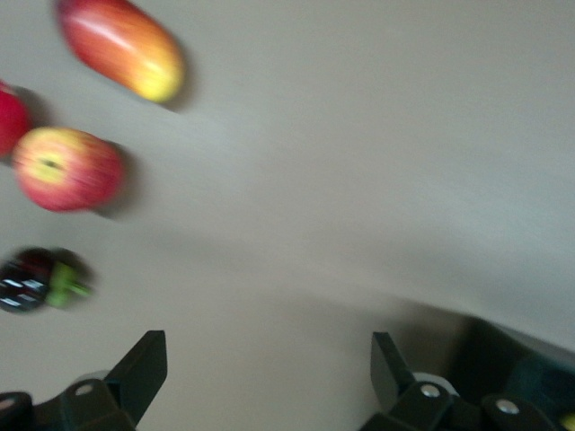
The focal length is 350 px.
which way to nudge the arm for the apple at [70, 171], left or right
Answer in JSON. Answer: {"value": "left"}
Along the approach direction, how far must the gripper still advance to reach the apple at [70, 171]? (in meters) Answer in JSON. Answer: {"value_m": 0.124}
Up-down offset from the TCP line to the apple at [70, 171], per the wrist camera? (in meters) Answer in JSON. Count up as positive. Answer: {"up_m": 0.091}
